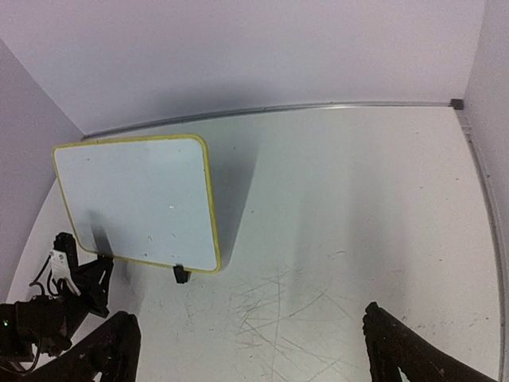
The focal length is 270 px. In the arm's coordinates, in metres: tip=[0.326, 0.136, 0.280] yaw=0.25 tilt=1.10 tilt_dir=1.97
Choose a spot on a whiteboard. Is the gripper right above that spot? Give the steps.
Whiteboard: pixel (138, 192)
Going straight down, the gripper lands at: (314, 348)
Gap right in the picture ≈ -0.208 m
Gap up in the picture ≈ 0.200 m
Picture right, in the arm's axes = (cos(yaw), sin(yaw)) = (cos(0.25), sin(0.25)) = (0.969, 0.247)
Picture up, in the arm's axes = (-sin(yaw), cos(yaw)) = (-0.247, 0.969)
Move = gap right · picture right + gap up · picture up = -0.208 · (0.969, 0.247) + 0.200 · (-0.247, 0.969) = (-0.251, 0.142) m
New position = tip + move = (0.326, 0.136) + (-0.251, 0.142) = (0.075, 0.278) m
Distance to move = √((-0.251)² + 0.142²) = 0.288 m
Lined up (within 0.02 m)? 0.288 ≥ 0.02, so no
